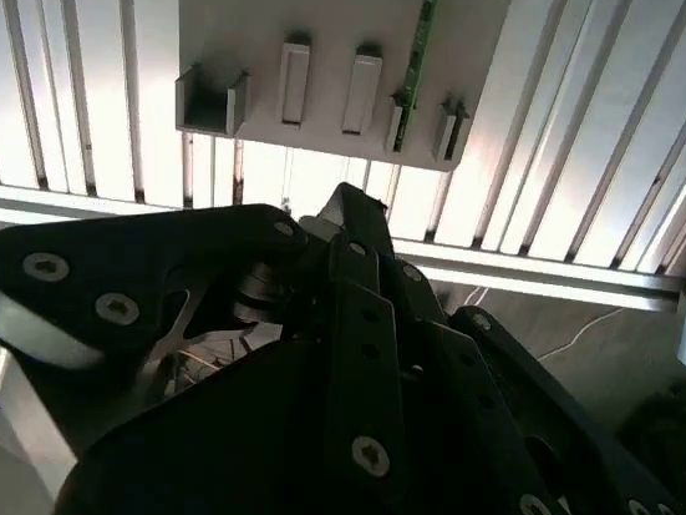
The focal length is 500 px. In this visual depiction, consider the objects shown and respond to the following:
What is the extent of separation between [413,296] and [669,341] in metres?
1.807

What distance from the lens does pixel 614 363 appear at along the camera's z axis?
1655mm

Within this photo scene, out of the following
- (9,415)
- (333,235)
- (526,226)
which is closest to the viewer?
(9,415)

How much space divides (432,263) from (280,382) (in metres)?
0.356

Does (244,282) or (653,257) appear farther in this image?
(653,257)

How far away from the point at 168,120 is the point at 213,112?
0.049 m

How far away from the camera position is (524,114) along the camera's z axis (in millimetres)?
354

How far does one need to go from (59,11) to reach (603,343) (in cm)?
170.4

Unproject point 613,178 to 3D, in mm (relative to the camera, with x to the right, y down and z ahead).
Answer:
(205, -60, 378)

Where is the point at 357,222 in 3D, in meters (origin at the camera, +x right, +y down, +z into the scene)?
(0.004, -0.011, 0.150)

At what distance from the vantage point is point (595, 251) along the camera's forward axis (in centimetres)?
41.6

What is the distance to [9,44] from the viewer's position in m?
0.325

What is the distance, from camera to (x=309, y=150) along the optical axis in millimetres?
360

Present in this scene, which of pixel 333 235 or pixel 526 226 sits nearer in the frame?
pixel 333 235

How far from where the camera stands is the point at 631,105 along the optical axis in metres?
0.347

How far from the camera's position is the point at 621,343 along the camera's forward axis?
1607 mm

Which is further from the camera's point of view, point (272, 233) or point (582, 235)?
point (582, 235)

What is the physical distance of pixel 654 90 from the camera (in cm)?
34.2

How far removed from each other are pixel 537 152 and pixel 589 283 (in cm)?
13.9

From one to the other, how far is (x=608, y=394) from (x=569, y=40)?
67.70 inches

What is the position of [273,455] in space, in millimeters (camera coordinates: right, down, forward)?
(-9, 27, 67)

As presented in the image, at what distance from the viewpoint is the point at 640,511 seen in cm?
8.5

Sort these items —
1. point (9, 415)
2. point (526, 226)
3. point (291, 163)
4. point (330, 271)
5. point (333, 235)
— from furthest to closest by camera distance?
1. point (526, 226)
2. point (291, 163)
3. point (333, 235)
4. point (330, 271)
5. point (9, 415)
